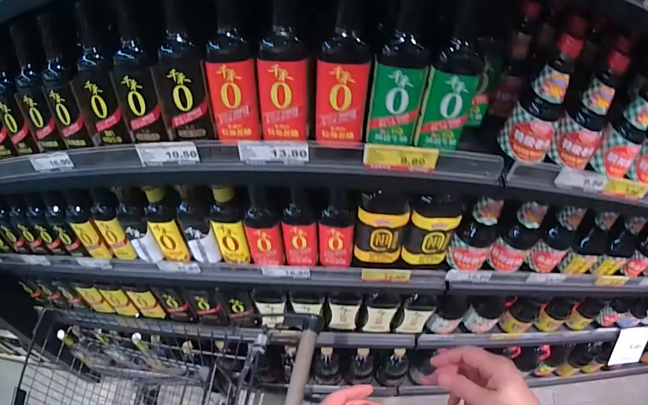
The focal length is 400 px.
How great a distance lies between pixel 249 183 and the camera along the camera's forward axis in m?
0.60

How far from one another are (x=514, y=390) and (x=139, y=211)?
63.2 centimetres

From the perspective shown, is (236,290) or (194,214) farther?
(236,290)

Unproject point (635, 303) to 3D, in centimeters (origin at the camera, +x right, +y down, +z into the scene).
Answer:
(90.8, 27.0, 87.7)

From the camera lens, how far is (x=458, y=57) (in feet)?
1.36

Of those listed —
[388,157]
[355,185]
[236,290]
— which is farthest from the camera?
[236,290]

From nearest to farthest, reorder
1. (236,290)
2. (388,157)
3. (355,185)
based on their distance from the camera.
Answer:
(388,157) < (355,185) < (236,290)

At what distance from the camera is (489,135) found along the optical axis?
557mm

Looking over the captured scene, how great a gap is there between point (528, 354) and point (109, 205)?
3.996 ft

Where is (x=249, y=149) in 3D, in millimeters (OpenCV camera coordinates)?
(-95, -68, 496)

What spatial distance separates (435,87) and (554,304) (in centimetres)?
77.0

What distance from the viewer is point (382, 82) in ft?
1.43

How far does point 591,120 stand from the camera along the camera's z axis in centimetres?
44.8

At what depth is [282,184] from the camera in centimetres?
60.6

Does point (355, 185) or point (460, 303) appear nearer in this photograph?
point (355, 185)

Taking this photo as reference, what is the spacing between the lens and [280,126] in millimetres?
489

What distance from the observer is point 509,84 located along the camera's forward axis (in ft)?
1.74

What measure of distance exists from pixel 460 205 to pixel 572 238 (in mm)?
262

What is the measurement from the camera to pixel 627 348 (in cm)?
94.7

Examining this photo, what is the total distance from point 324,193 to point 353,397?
30.5 cm

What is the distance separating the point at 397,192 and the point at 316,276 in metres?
0.24

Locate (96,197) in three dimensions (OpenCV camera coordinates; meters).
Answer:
(-0.416, -0.025, 0.639)
